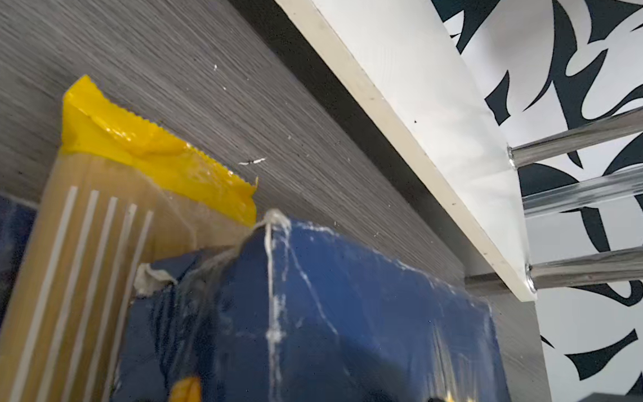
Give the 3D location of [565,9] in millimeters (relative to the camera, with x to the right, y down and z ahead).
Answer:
(320, -238, 543)

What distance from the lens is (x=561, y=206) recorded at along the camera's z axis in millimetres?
822

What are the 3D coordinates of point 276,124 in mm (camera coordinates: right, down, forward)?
(-31, -48, 254)

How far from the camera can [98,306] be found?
9.9 cm

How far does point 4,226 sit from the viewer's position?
99 mm

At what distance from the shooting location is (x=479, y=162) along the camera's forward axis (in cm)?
38.7

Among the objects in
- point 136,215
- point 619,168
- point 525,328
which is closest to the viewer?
point 136,215

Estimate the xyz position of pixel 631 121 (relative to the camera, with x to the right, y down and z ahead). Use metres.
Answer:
(0.345, -0.083, 0.464)

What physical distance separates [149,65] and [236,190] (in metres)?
0.080

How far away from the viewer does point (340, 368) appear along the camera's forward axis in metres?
0.079

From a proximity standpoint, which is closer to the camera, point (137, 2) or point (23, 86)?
point (23, 86)

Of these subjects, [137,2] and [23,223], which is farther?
[137,2]

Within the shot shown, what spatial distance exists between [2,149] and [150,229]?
0.216 ft

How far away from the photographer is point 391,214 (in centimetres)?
35.8

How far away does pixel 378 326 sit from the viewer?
93 millimetres

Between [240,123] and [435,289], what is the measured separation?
154 mm

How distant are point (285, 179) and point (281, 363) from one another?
0.184 metres

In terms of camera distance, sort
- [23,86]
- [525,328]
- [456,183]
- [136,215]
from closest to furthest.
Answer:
[136,215] → [23,86] → [456,183] → [525,328]

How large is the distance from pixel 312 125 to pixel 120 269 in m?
0.202

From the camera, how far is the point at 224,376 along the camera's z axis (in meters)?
0.070

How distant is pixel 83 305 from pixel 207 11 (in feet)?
0.613

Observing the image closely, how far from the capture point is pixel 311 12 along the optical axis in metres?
0.200

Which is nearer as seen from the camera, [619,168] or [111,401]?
[111,401]
